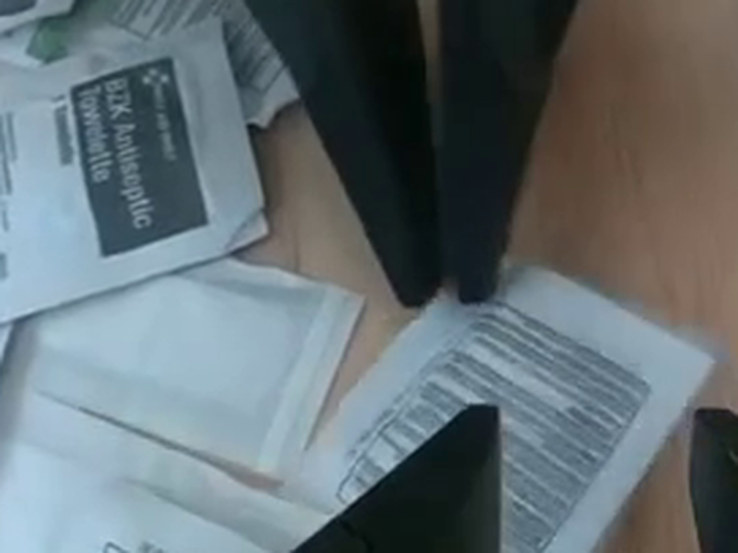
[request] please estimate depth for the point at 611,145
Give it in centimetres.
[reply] It's 15.2 centimetres away.
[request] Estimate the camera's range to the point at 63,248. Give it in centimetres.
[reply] Approximately 17.2 centimetres.
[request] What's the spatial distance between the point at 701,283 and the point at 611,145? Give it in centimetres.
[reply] Just about 3.0 centimetres.
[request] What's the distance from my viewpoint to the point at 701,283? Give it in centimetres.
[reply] Somewhere near 13.8 centimetres.
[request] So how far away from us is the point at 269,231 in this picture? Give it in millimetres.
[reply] Around 165 millimetres.
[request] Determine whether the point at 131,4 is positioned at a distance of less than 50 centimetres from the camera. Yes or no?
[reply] yes
